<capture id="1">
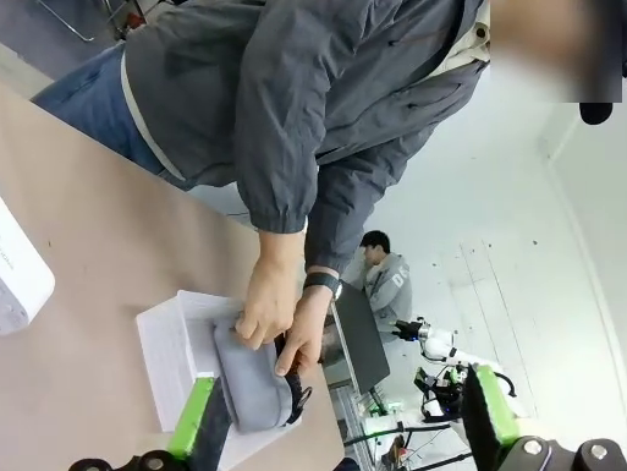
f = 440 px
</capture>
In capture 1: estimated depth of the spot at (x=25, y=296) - 0.28 m
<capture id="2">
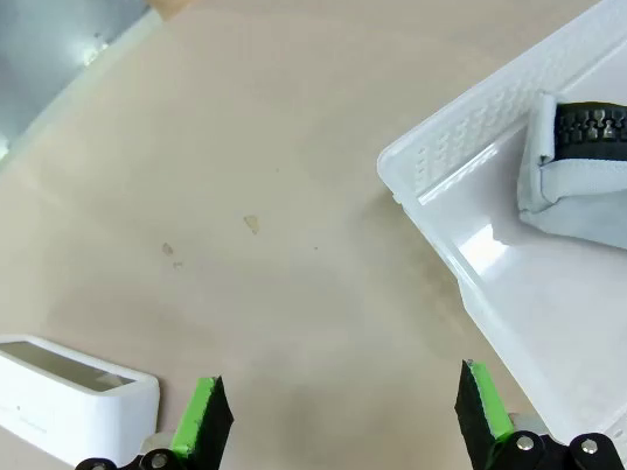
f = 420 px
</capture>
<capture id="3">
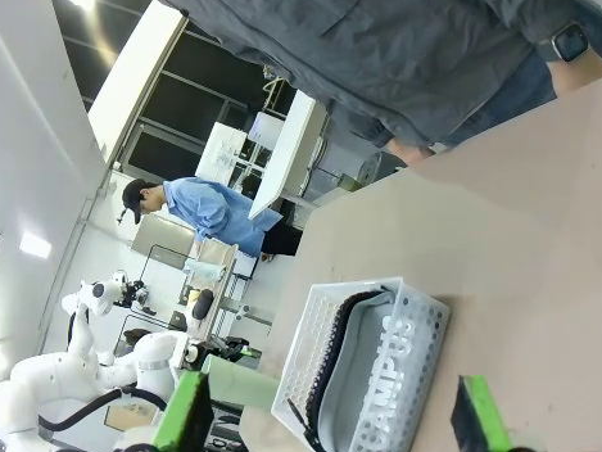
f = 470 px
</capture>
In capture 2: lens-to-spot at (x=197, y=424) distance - 0.11 m
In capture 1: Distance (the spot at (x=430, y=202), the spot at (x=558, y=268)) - 1.27 m
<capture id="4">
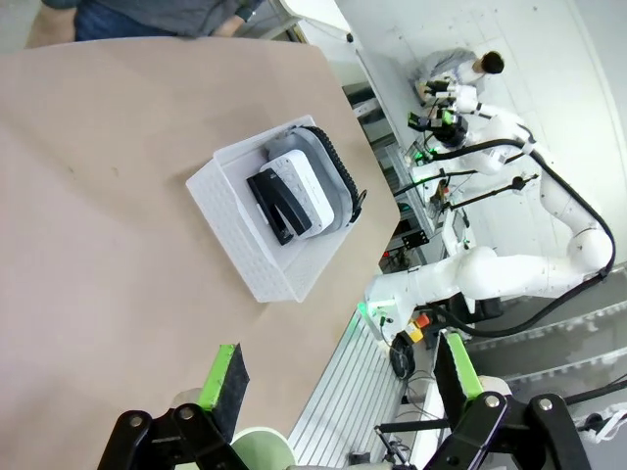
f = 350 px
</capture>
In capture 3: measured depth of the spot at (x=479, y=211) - 0.56 m
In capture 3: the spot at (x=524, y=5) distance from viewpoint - 0.40 m
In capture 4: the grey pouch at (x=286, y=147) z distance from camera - 0.56 m
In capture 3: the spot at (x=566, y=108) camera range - 0.43 m
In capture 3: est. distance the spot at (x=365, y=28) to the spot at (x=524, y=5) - 0.18 m
